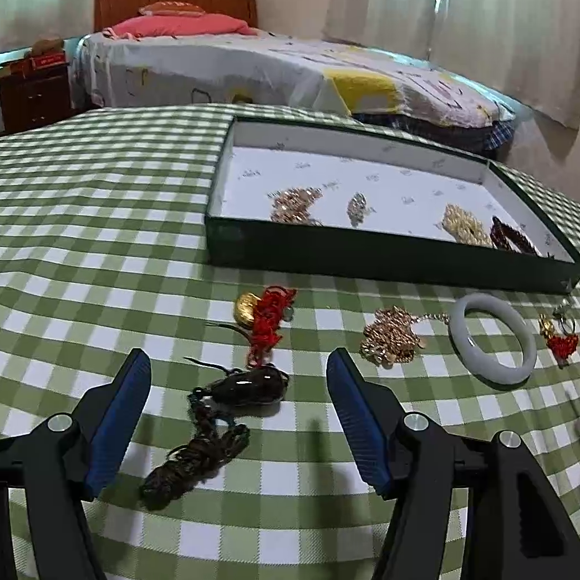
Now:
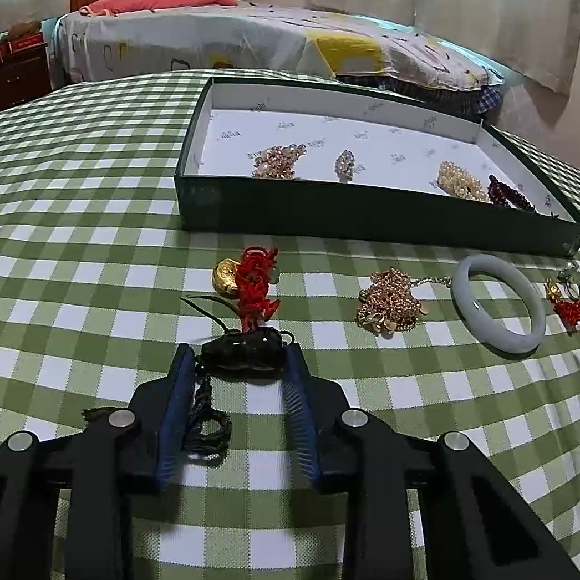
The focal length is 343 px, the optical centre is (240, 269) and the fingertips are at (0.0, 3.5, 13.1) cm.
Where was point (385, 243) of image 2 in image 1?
[390, 282]
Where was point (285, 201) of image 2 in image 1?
[301, 243]
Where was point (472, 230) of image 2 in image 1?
[472, 271]
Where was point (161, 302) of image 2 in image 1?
[187, 329]
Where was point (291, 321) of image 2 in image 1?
[303, 351]
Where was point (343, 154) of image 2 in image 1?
[355, 197]
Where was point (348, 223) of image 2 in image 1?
[357, 264]
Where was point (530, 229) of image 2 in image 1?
[527, 269]
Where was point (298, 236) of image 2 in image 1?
[311, 274]
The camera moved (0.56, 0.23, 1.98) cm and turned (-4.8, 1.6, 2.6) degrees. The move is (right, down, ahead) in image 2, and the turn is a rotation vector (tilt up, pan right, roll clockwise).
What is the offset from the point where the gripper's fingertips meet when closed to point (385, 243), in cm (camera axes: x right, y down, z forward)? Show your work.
In image 1: (390, 282)
Lens distortion: small
With the camera's turn undone = (390, 282) rotated by (4.8, -1.6, -2.6) degrees = (379, 247)
Shift in x = 379 − 385 = -6 px, too small to triangulate
Depth ≈ 19.0 cm
Right of the camera ≈ 8.6 cm
Down from the camera ≈ -1.6 cm
Offset = (right, down, depth) − fingertips = (8.6, -1.6, 19.0) − (0.0, 3.5, 13.1) = (8.6, -5.1, 5.9) cm
If I closed now, would that point be between the fingertips? no
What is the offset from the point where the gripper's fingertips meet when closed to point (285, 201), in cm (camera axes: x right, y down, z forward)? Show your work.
In image 1: (301, 243)
Lens distortion: too large to triangulate
Depth ≈ 17.0 cm
Right of the camera = (x − centre x) × depth / focal length = (285 − 240) × 17.0 / 343 = 2.2 cm
Down from the camera = (y − centre y) × depth / focal length = (201 − 269) × 17.0 / 343 = -3.4 cm
Offset = (right, down, depth) − fingertips = (2.2, -3.4, 17.0) − (0.0, 3.5, 13.1) = (2.2, -6.9, 3.9) cm
If I closed now, would that point be between the fingertips? no
